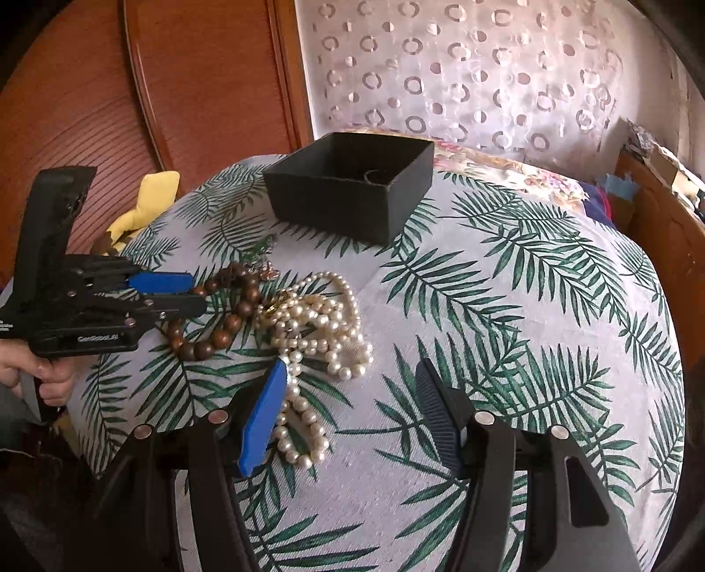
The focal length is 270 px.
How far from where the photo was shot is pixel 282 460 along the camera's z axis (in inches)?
4.76

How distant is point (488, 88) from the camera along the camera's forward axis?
4.071 feet

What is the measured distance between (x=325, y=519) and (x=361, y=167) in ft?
1.073

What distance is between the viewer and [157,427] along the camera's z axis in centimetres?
13.2

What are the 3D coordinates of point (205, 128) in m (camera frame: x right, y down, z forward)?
(-0.546, -0.633, 0.764)

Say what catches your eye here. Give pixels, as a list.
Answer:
- pearl necklace (317, 334)

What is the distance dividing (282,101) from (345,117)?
1037mm

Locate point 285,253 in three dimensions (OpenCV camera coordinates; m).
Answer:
(-0.057, -0.038, 0.230)

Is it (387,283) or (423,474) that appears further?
(387,283)

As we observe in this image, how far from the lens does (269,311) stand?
175 millimetres

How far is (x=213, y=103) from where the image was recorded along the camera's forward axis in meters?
0.736

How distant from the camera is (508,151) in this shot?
1.510 meters

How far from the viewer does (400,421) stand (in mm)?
130

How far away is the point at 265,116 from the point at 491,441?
53.16 inches

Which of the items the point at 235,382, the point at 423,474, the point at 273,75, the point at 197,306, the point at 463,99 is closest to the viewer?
the point at 423,474

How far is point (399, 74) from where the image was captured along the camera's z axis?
4.734 ft

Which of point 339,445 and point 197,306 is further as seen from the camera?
point 197,306

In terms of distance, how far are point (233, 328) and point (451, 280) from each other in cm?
15.9
